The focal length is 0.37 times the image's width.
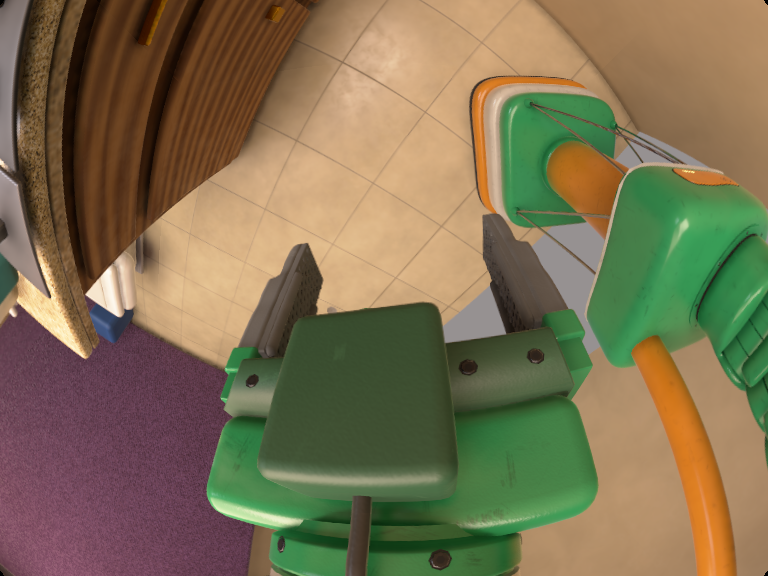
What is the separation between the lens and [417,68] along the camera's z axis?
2.438ft

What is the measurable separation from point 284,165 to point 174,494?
2.017m

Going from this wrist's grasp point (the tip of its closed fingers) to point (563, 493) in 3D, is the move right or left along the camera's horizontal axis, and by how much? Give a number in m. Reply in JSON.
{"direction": "right", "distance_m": 0.027}

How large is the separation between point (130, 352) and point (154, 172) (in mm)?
1908

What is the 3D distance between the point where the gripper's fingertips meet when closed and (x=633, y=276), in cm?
31.6

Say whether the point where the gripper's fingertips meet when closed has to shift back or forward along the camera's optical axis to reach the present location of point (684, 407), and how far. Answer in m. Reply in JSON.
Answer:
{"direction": "forward", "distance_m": 0.024}

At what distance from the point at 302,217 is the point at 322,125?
0.392 metres

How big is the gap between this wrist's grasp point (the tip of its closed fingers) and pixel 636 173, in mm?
328

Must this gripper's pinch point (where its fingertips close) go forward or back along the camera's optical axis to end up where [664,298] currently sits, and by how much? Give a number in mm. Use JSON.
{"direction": "forward", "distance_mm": 65}

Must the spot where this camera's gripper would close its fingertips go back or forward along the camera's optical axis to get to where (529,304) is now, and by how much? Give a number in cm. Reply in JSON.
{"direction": "back", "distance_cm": 6.7}

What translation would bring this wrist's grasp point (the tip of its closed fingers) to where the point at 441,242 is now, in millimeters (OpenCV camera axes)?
(237, -171, 1037)

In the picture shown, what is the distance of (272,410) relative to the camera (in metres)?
0.044

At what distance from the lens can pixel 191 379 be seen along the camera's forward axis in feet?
5.672

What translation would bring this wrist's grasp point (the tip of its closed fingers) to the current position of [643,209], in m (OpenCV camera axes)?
(0.285, -0.067, 0.065)

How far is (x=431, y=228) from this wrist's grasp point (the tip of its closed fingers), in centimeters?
103.6

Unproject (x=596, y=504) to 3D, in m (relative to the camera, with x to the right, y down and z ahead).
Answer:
(1.362, 1.388, 1.100)

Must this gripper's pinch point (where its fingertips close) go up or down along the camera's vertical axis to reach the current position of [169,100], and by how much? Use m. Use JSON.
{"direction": "up", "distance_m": 0.323}

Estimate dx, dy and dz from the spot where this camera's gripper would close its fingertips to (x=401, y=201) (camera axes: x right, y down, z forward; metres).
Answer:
(0.061, -0.313, 0.920)

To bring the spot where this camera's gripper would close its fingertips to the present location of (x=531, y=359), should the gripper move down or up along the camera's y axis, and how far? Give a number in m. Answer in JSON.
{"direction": "down", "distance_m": 0.039}

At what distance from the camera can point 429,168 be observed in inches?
38.70
